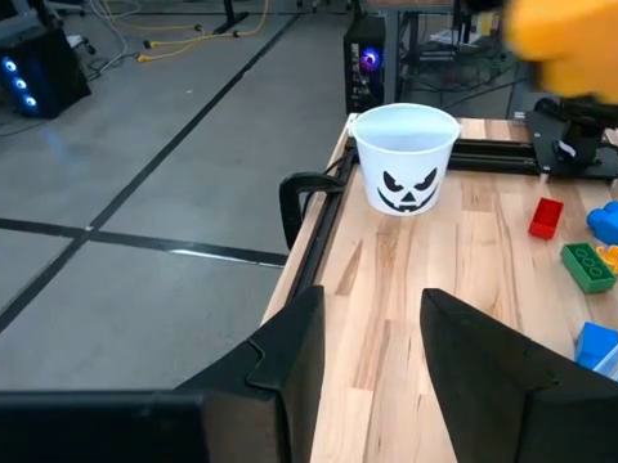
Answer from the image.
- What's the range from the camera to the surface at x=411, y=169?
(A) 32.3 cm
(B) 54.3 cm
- B
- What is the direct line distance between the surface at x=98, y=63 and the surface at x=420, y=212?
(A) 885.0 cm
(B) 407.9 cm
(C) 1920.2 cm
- B
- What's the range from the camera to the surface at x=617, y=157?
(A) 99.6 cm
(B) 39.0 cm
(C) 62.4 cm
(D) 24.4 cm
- C
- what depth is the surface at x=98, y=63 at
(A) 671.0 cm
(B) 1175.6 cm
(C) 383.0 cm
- C
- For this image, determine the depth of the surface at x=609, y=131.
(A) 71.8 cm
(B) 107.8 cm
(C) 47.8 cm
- A
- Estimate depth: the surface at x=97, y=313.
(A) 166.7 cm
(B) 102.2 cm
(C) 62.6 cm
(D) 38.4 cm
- A
